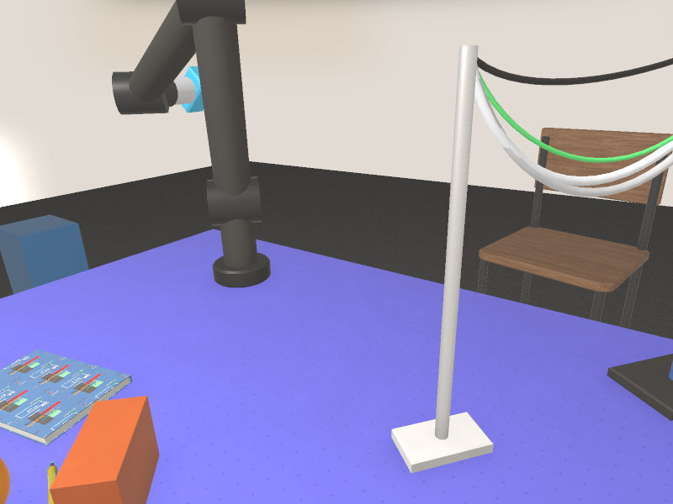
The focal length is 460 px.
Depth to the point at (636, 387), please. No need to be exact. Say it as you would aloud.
Five hundred fifty-two millimetres.
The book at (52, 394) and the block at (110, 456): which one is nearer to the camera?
The block.
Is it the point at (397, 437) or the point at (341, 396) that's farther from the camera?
The point at (341, 396).
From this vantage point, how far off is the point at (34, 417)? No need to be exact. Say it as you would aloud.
Five hundred thirty millimetres.
